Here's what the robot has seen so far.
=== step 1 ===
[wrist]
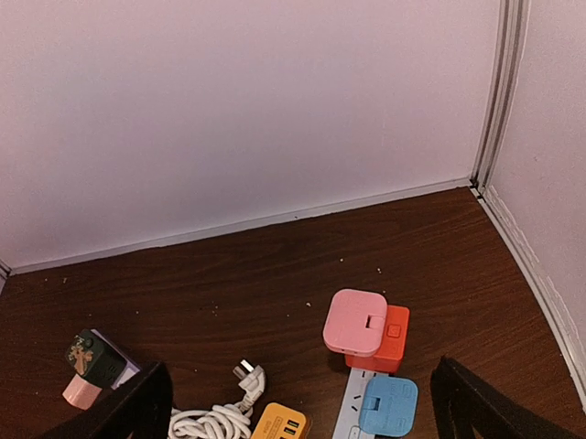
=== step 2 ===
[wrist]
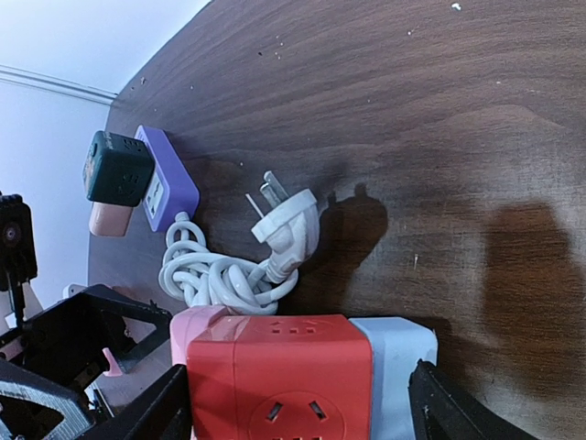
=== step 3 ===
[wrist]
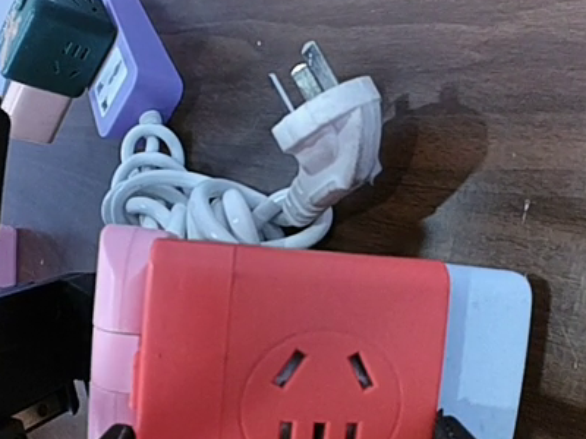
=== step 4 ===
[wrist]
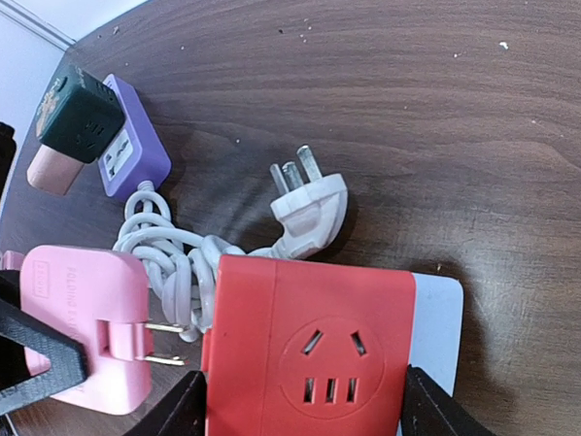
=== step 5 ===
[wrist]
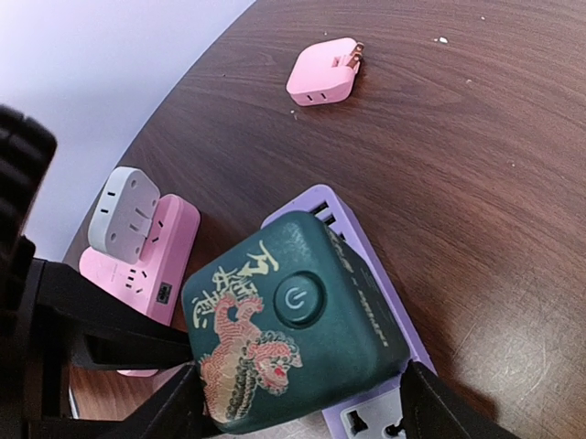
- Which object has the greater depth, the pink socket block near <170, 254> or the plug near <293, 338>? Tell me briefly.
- The pink socket block.
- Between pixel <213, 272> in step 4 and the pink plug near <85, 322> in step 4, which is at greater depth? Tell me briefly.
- Probably pixel <213, 272> in step 4.
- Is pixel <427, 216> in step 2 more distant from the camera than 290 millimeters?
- Nope
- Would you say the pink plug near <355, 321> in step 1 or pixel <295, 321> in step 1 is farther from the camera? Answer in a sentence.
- That would be pixel <295, 321> in step 1.
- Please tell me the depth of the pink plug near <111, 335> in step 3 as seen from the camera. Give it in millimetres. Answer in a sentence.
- That's 106 millimeters.
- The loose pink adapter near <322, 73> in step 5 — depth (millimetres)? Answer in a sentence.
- It's about 230 millimeters away.
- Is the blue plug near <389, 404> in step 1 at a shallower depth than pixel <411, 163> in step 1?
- Yep
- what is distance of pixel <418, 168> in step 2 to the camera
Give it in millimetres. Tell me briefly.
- Around 140 millimeters.
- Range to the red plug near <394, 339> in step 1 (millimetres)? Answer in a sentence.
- Its depth is about 280 millimeters.
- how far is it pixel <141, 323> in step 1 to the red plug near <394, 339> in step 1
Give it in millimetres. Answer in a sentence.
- I'd say 381 millimeters.
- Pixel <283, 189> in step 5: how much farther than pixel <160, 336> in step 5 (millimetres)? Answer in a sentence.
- The gap is 119 millimeters.
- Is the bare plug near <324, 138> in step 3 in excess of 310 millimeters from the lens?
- Nope
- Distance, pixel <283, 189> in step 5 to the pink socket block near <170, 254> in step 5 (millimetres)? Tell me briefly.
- 100 millimeters or so.
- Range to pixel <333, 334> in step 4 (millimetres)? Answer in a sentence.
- I'd say 85 millimeters.
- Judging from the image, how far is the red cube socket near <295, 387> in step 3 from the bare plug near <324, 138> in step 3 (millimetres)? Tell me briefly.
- Roughly 80 millimeters in a straight line.
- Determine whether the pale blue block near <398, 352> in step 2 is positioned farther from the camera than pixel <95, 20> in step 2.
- Nope
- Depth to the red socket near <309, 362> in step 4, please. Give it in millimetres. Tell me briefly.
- Close to 83 millimeters.
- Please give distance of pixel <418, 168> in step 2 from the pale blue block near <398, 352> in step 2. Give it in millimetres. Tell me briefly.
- 85 millimeters
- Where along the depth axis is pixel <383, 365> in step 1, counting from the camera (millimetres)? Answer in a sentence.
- It's roughly 287 millimeters from the lens.
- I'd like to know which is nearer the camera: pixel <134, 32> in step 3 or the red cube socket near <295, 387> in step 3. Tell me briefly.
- the red cube socket near <295, 387> in step 3
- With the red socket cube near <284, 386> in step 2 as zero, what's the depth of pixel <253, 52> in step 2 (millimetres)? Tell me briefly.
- Roughly 159 millimeters farther from the camera.
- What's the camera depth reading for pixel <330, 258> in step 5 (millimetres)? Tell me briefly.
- Estimated at 82 millimeters.
